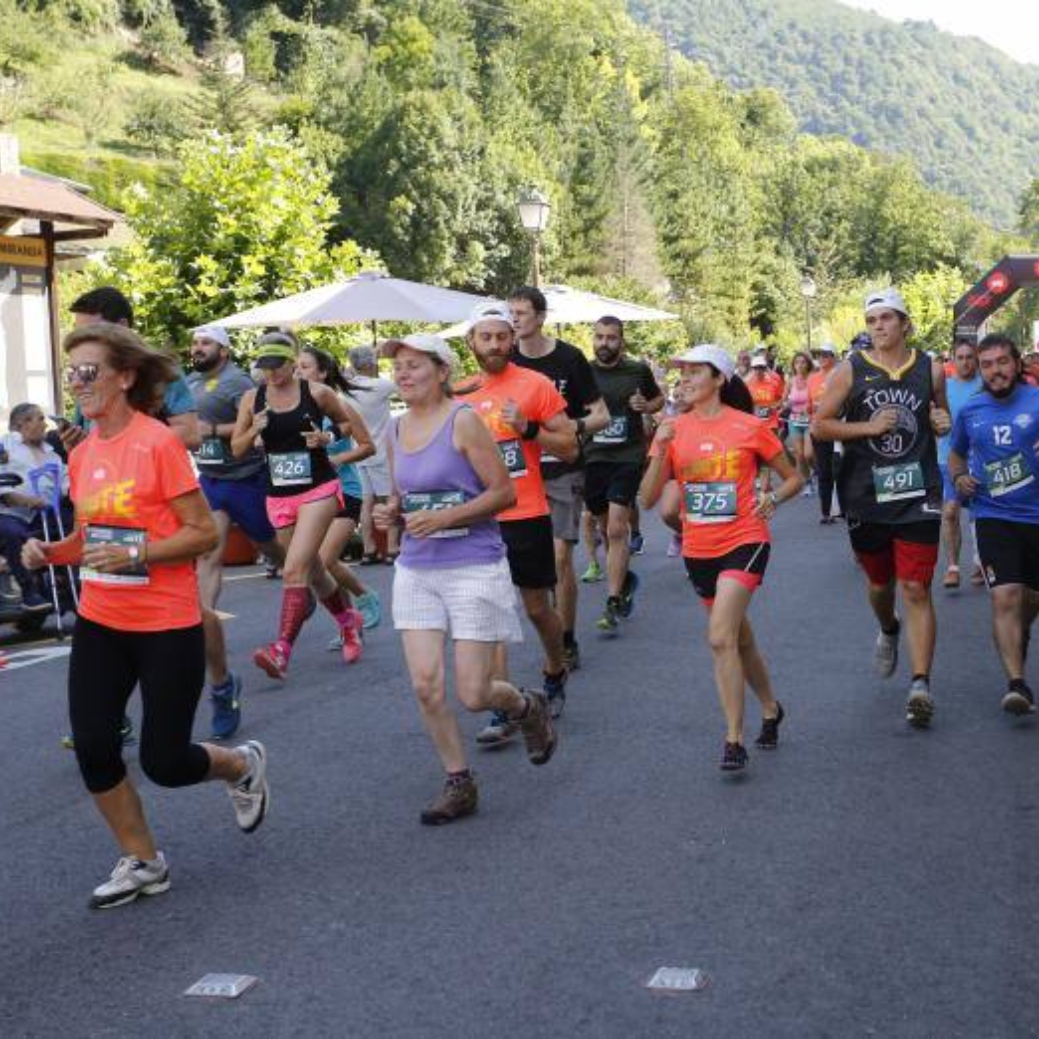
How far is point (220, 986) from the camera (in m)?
4.617
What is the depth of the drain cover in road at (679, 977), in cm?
455.9
